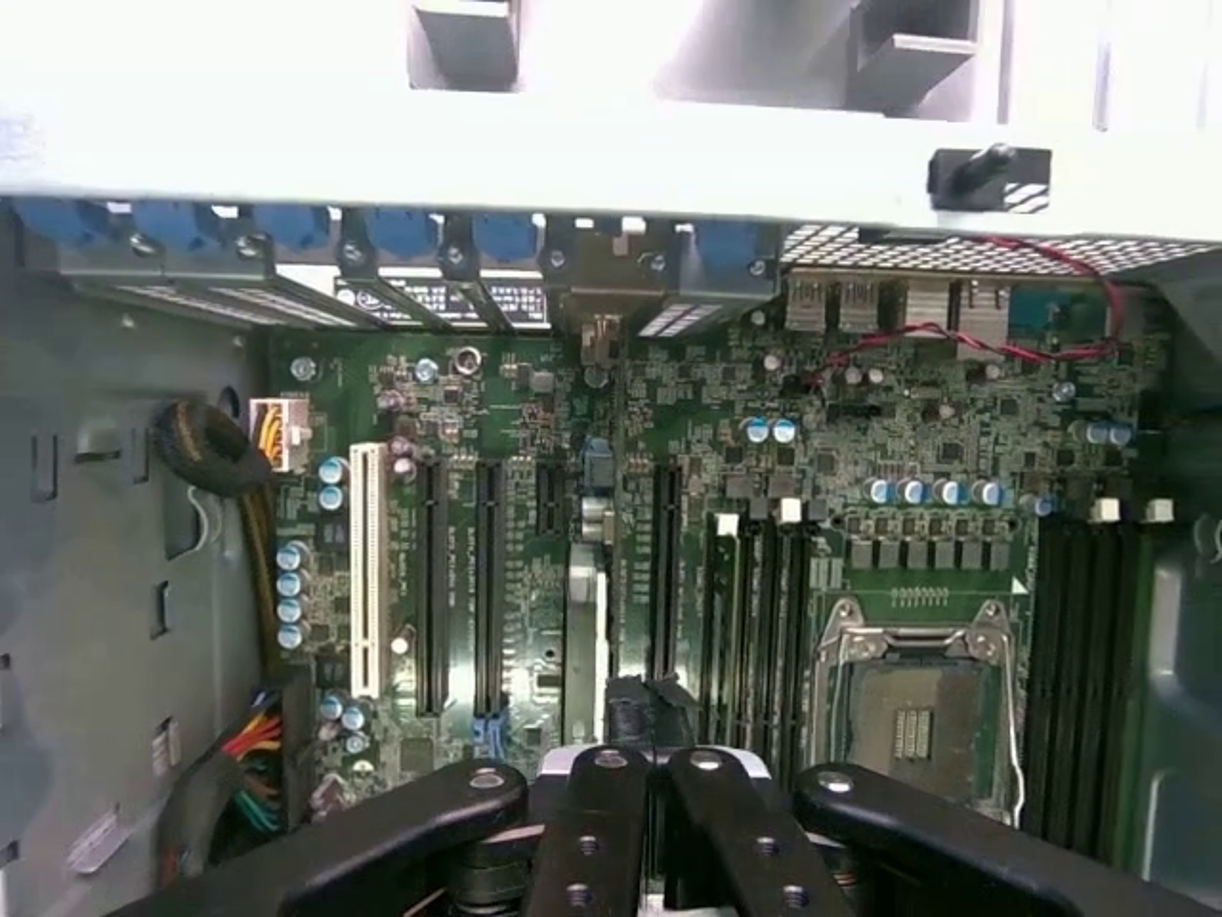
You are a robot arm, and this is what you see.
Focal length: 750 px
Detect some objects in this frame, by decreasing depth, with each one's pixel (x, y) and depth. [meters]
- black RAM slot: [1049, 604]; 0.276 m
- black RAM slot: [797, 650]; 0.272 m
- green motherboard: [831, 556]; 0.272 m
- black RAM slot: [770, 585]; 0.269 m
- blue capacitor: [877, 491]; 0.265 m
- black RAM slot: [667, 490]; 0.264 m
- black RAM slot: [550, 484]; 0.263 m
- blue capacitor: [757, 430]; 0.262 m
- black RAM slot: [489, 476]; 0.261 m
- blue capacitor: [354, 717]; 0.260 m
- black RAM slot: [432, 518]; 0.260 m
- blue capacitor: [331, 705]; 0.259 m
- blue capacitor: [291, 637]; 0.255 m
- blue capacitor: [291, 583]; 0.254 m
- blue capacitor: [289, 610]; 0.254 m
- blue capacitor: [331, 497]; 0.253 m
- blue capacitor: [333, 470]; 0.253 m
- white PCI slot: [369, 585]; 0.251 m
- red wire: [1114, 298]; 0.242 m
- black cable bundle: [199, 442]; 0.196 m

